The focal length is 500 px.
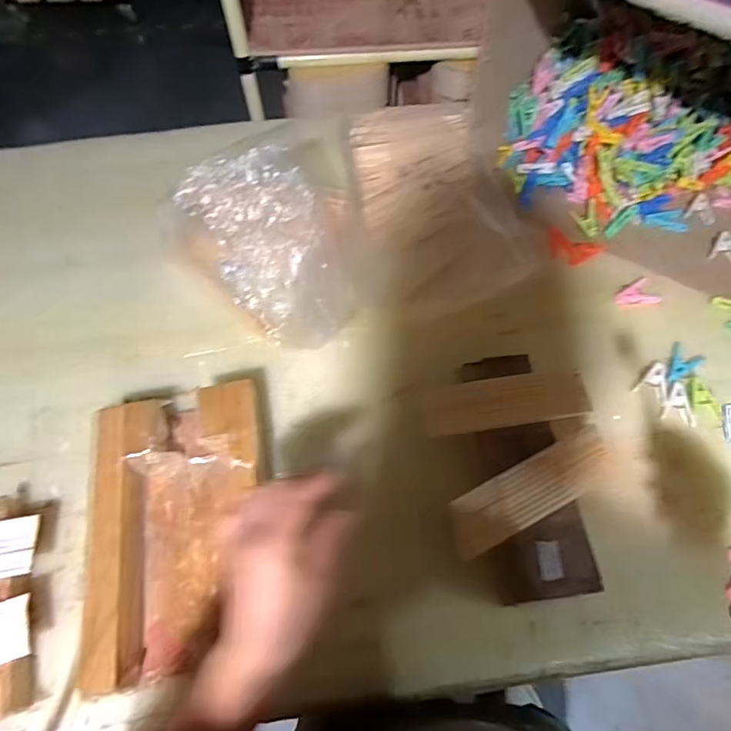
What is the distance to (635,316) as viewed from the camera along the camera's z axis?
2.145ft

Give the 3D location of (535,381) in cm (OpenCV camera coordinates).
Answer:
(16.9, 1.6, 49.6)

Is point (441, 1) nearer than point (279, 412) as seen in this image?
No

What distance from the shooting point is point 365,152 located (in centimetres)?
71.6

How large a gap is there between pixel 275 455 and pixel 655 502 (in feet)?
1.388

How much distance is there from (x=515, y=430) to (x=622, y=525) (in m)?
0.161

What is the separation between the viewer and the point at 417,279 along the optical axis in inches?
27.02

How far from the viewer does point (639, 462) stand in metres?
0.558

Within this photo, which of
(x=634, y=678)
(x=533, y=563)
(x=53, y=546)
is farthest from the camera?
(x=634, y=678)

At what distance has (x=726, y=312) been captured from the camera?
64.8 cm

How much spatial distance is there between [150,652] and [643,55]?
0.982 m

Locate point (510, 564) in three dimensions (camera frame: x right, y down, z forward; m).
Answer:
(0.137, 0.188, 0.470)

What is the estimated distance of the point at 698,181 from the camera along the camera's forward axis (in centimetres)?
74.9

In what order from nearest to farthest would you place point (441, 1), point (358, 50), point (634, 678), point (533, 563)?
point (533, 563) < point (358, 50) < point (441, 1) < point (634, 678)

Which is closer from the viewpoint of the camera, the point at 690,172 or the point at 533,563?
the point at 533,563

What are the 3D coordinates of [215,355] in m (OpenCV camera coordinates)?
(-0.194, -0.012, 0.641)

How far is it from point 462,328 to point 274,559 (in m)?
0.408

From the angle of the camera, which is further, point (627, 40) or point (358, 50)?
point (358, 50)

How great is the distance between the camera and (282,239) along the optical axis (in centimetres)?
62.0

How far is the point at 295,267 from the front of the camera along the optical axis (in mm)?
630

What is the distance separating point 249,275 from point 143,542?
1.071ft

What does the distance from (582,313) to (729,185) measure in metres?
0.357

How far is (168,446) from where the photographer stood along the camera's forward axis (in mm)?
557
